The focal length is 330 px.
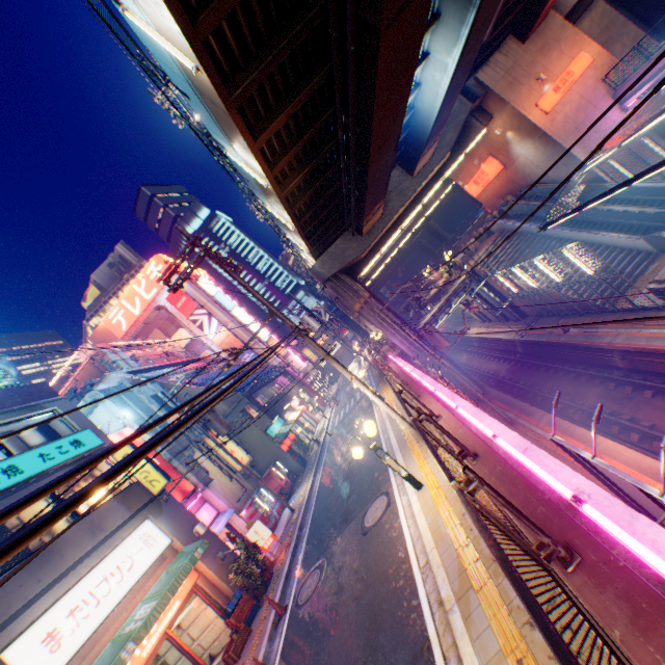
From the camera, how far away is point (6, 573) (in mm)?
8562

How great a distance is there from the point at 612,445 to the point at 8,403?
22.6 metres

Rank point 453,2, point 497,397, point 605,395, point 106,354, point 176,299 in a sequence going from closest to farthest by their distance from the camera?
point 453,2, point 605,395, point 497,397, point 106,354, point 176,299

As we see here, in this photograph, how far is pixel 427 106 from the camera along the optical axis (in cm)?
1648

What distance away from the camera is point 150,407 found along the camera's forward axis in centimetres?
2062

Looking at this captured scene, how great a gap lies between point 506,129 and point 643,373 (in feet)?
63.0

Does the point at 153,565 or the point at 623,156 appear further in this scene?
the point at 623,156

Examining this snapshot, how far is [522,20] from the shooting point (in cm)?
2123

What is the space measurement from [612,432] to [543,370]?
8.17 m

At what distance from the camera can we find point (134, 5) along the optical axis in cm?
583

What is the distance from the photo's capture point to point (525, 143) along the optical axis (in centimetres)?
2434

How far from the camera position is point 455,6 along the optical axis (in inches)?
452

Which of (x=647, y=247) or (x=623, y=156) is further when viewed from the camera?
(x=623, y=156)

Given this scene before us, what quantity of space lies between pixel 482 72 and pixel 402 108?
1649 centimetres

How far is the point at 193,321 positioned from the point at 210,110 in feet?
139

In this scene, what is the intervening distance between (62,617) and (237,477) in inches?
524

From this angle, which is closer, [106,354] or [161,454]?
[161,454]

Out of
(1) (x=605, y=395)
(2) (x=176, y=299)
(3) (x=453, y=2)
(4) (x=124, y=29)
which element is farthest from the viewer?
(2) (x=176, y=299)

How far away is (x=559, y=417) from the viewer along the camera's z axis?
56.8 ft

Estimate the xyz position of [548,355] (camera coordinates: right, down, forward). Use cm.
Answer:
(1480, 161, 2283)

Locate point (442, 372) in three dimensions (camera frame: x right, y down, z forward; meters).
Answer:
(7.82, 2.86, 23.73)

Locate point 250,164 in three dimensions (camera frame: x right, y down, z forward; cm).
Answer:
(-261, -537, 1064)

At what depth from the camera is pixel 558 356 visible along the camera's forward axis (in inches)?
852
